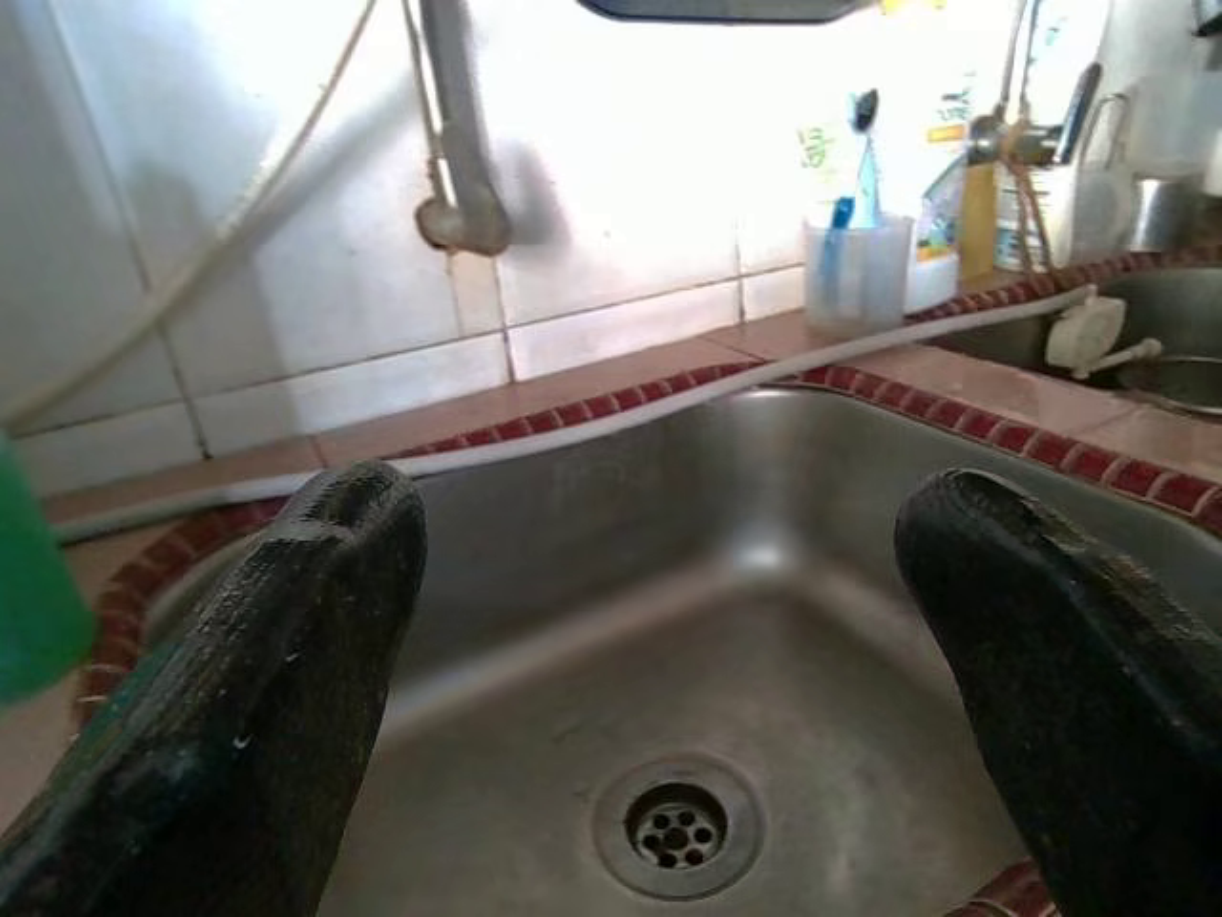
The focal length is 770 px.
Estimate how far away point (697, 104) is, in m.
0.52
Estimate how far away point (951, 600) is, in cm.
9.1
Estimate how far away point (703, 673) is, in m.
0.47
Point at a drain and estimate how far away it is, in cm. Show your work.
Location: (676, 822)
Edges: (601, 855), (755, 804)
Span in the image = sqrt((755 - 601)**2 + (855 - 804)**2) = 162 px
Physical span ~ 8.1 cm
Depth = focal length * physical span / span in the image = 770 * 8.1 / 162 = 38.5 cm
